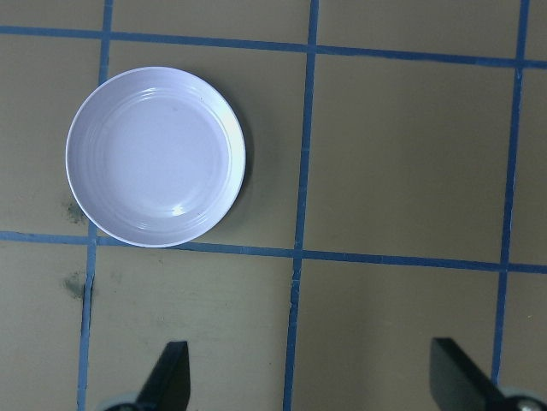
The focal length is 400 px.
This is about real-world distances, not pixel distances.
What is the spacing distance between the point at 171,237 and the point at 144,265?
53 millimetres

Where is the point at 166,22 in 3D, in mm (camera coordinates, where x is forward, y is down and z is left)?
(457, -209, 130)

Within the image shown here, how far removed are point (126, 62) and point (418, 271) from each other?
415mm

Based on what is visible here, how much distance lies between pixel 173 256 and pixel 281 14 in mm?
307

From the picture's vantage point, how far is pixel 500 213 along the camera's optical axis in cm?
45.7

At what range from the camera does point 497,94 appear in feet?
1.499

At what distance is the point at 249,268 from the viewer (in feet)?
1.502

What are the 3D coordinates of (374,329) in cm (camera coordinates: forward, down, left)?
(45.8, 14.6, -11.2)

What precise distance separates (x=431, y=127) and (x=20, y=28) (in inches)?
19.37

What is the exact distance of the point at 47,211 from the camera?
0.458 meters

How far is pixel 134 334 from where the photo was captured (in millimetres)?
458

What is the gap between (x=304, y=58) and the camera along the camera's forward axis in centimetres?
45.7

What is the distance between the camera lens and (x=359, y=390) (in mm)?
458

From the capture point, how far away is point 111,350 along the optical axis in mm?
459

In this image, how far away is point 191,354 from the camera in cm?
45.8

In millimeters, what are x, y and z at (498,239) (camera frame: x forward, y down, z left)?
(457, 42, -255)

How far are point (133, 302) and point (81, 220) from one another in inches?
4.44

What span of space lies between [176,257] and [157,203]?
2.59 inches
